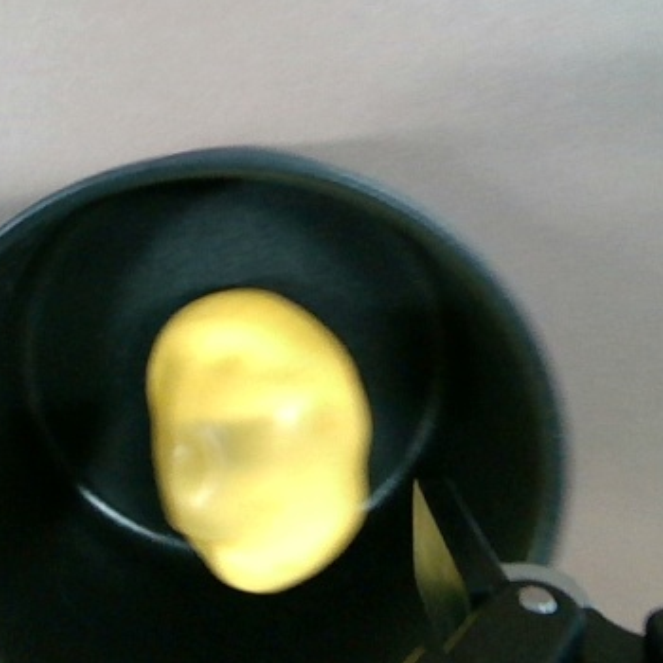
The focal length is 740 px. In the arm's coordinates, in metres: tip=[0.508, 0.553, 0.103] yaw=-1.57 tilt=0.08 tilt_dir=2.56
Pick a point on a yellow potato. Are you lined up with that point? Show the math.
Yellow potato: at (258, 432)
Going straight down, the gripper lands at: (214, 406)
Gap right in the image ≈ 0.012 m
Gap up in the image ≈ -0.007 m
Image right, in the arm's axes = (cos(yaw), sin(yaw)) = (cos(-1.57), sin(-1.57)) = (0.001, -1.000)
Image up, in the arm's axes = (-sin(yaw), cos(yaw)) = (1.000, 0.001)
Move = gap right · image right + gap up · image up = 0.012 · (0.001, -1.000) + (-0.007) · (1.000, 0.001) = (-0.007, -0.012) m
New position = tip + move = (0.508, 0.553) + (-0.007, -0.012) = (0.501, 0.541) m
Distance to move = √((-0.007)² + (-0.012)²) = 0.014 m
Lined up (within 0.02 m)? 0.014 < 0.02, so yes
